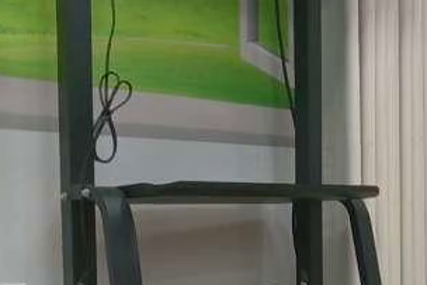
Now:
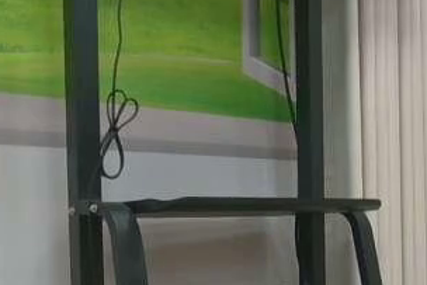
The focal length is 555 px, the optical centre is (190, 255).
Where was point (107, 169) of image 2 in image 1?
[100, 153]
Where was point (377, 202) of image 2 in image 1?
[375, 190]
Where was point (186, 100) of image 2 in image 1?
[182, 85]
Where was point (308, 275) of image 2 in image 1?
[305, 264]
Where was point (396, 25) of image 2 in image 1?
[397, 11]
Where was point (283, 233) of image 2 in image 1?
[280, 222]
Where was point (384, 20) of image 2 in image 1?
[384, 5]
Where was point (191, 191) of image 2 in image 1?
[187, 178]
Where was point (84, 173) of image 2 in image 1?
[77, 158]
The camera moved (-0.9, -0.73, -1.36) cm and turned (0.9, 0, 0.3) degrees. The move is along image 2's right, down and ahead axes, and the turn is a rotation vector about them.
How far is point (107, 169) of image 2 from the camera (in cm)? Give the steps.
In image 1: (100, 153)
Lens distortion: small
Without the rotation = (100, 153) rotated by (-0.9, 0, -0.3) degrees = (100, 162)
Shift in x = 100 - 107 = -7 px, too small to triangulate
Depth: about 102.0 cm
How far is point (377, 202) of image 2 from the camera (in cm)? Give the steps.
In image 1: (375, 190)
Lens distortion: small
Without the rotation = (375, 190) rotated by (-0.9, 0, -0.3) degrees = (374, 198)
Shift in y = 198 - 202 = -4 px, too small to triangulate
Depth: about 100.1 cm
